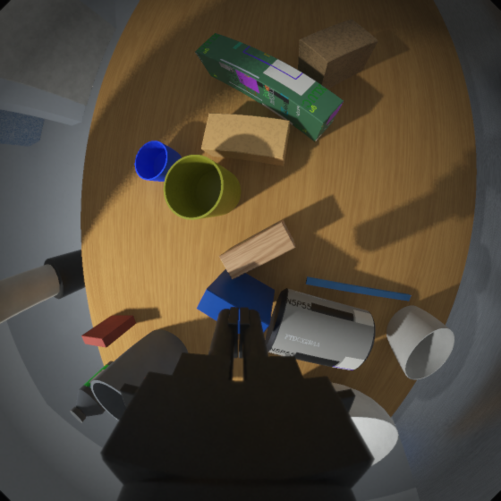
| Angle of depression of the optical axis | 76° |
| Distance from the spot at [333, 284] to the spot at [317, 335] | 3 inches |
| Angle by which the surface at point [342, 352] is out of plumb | 88° |
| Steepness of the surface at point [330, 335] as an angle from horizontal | 27° |
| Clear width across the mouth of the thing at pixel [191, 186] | 2 inches |
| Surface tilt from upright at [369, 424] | 30° |
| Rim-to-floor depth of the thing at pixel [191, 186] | 3 inches |
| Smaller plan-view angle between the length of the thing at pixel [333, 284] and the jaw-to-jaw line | 7° |
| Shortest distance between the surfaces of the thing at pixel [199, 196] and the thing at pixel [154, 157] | 1 inch |
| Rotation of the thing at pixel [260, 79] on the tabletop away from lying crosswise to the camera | 39° |
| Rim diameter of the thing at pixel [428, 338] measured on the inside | 3 inches |
